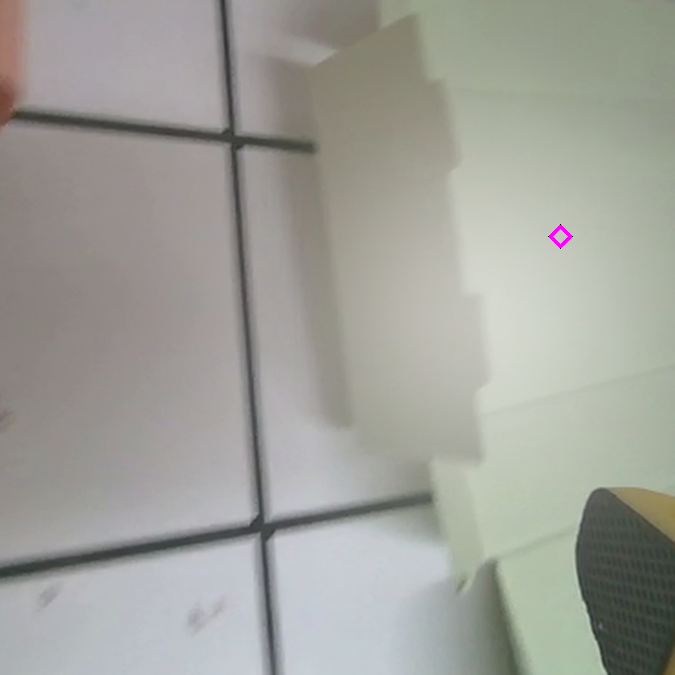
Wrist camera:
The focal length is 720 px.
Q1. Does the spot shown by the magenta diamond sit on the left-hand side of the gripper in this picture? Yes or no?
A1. No.

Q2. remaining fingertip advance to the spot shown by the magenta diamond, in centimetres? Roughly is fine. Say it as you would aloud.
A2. Sixteen centimetres.

